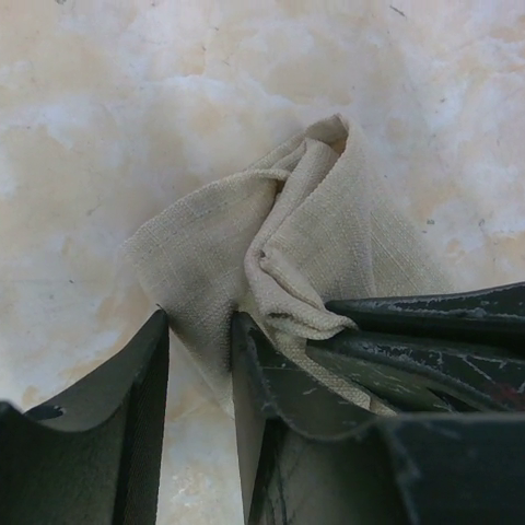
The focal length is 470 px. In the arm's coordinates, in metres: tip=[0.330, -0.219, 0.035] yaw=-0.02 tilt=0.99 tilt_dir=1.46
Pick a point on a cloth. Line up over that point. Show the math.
Cloth: pixel (288, 237)
Going straight down, the gripper lands at: (201, 323)
Gap right in the image ≈ 0.021 m
Gap up in the image ≈ 0.023 m
Image right, in the arm's axes = (cos(yaw), sin(yaw)) = (cos(-0.02), sin(-0.02)) = (1.000, -0.020)
Image up, in the arm's axes = (-sin(yaw), cos(yaw)) = (0.020, 1.000)
Move = gap right × image right + gap up × image up = 0.021 × (1.000, -0.020) + 0.023 × (0.020, 1.000) = (0.021, 0.023) m
New position = tip + move = (0.330, -0.219) + (0.021, 0.023) = (0.351, -0.196) m
Length of the move = √(0.021² + 0.023²) = 0.031 m
Lined up before moving (within 0.02 m)? 0.031 ≥ 0.02, so no
